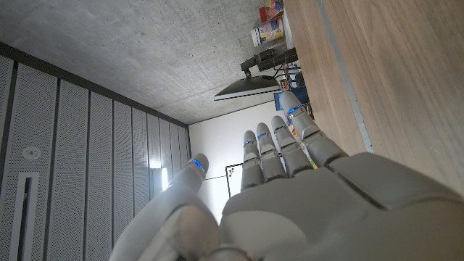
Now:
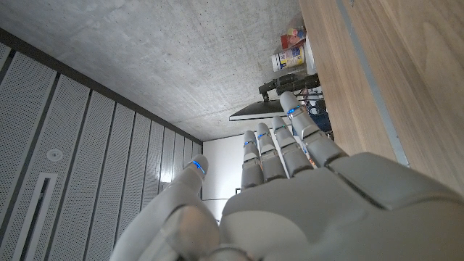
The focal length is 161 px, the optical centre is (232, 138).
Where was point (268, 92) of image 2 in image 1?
[250, 69]
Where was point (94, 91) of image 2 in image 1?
[63, 80]
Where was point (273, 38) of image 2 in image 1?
[252, 10]
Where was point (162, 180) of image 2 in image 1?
[152, 166]
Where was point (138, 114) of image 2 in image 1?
[116, 102]
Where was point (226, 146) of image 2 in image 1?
[213, 127]
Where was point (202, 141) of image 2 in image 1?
[188, 125]
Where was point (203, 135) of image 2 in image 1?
[188, 119]
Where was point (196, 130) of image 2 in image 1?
[180, 113]
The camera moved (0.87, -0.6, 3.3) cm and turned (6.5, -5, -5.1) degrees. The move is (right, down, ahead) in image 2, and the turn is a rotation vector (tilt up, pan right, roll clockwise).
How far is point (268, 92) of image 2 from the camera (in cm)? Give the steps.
Same point in image 1: (250, 69)
Lens distortion: small, but non-square pixels can throw off triangulation
Depth by eye: about 163.2 cm
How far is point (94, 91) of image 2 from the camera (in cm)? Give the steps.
Same point in image 1: (63, 80)
Lens distortion: small, but non-square pixels can throw off triangulation
Depth by eye: about 130.3 cm
